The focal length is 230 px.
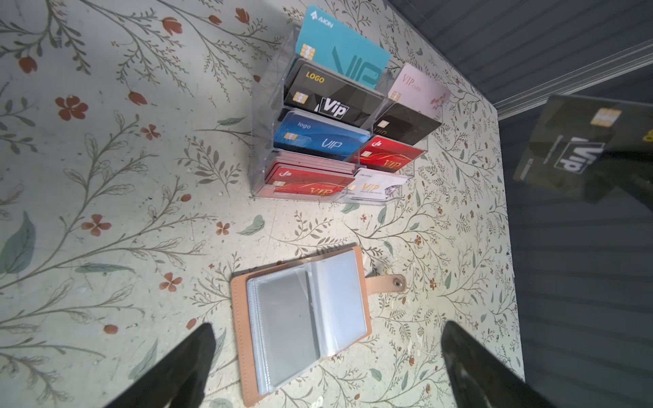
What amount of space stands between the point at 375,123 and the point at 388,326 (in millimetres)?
250

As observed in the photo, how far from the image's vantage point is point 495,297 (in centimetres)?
51.4

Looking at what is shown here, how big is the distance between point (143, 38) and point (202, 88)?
0.053m

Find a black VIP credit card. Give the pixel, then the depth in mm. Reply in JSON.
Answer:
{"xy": [579, 148], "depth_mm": 162}

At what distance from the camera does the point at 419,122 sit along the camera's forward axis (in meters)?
0.260

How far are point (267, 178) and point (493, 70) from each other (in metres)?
0.694

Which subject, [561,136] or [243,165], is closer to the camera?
[561,136]

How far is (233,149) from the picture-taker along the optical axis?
22.4cm

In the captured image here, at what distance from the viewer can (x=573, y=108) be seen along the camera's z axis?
0.150 metres

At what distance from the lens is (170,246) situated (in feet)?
0.611

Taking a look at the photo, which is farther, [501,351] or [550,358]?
[550,358]

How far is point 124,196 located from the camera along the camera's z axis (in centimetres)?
17.3

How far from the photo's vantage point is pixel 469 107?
0.566 m

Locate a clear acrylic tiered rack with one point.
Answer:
(257,141)

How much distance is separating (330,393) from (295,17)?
0.420 m

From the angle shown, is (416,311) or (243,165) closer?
(243,165)

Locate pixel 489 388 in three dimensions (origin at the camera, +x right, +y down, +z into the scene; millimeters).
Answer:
(47, 50, 66)

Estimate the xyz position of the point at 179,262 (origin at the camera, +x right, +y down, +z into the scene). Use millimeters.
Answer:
(-121, 45, 188)

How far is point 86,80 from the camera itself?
169 millimetres
